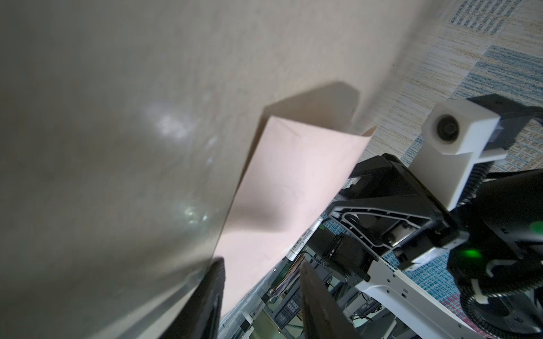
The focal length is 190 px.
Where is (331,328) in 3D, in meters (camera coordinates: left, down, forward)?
(-0.023, 0.049, 0.061)

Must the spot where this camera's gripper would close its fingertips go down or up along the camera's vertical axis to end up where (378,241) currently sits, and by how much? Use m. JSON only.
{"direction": "down", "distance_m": 0.019}

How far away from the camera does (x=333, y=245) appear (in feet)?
1.366

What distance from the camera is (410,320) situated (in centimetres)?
34.8

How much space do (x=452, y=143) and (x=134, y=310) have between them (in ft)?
0.695

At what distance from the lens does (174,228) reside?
52 mm

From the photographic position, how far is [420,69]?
0.515 meters

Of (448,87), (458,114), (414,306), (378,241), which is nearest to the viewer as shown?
(458,114)

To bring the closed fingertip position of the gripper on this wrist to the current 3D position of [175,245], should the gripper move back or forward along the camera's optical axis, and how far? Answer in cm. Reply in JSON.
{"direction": "back", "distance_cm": 3.7}

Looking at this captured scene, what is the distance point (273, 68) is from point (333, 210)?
0.149 m

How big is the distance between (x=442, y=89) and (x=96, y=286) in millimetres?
720

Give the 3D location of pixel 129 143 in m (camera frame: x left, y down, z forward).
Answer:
(0.021, -0.003, 0.030)

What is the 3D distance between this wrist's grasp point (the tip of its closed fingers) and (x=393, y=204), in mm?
134

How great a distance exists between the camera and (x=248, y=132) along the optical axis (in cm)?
5.3

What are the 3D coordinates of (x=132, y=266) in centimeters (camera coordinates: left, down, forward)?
(3.2, 2.4, 4.8)

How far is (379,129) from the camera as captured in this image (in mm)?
605

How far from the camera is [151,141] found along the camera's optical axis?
0.033 metres

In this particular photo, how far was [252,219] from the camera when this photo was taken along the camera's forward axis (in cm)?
9.3

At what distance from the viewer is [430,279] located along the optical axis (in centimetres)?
61.1

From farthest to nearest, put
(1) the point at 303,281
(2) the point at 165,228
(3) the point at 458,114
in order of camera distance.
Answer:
(3) the point at 458,114
(1) the point at 303,281
(2) the point at 165,228

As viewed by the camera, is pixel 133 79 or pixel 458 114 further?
pixel 458 114

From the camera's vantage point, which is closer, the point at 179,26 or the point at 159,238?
the point at 179,26

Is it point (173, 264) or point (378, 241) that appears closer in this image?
point (173, 264)

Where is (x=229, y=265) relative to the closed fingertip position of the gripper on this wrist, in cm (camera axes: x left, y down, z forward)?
(1.7, 0.3, 1.3)

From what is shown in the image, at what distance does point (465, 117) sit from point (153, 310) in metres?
0.210

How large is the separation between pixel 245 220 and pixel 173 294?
0.039 metres
